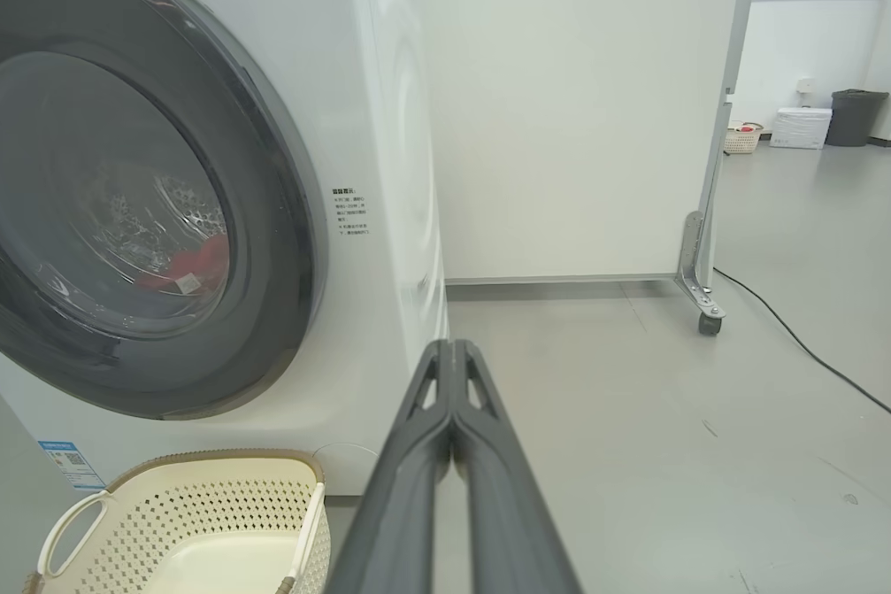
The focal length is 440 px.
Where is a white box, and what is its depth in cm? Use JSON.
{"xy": [795, 127], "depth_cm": 230.7}
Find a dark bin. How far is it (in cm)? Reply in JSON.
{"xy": [852, 118], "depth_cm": 218.9}
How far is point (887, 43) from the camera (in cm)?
207.1
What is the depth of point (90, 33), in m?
0.326
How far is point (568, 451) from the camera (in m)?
0.680
